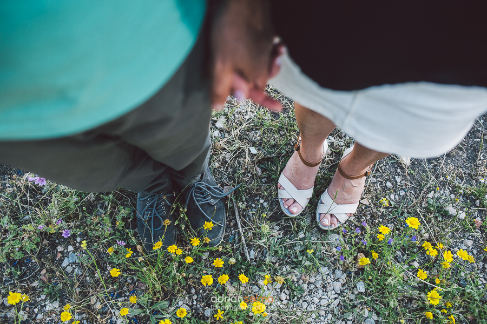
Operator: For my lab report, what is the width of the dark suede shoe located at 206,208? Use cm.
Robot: ~9.1 cm.
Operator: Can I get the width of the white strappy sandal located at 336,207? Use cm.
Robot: ~9.0 cm.
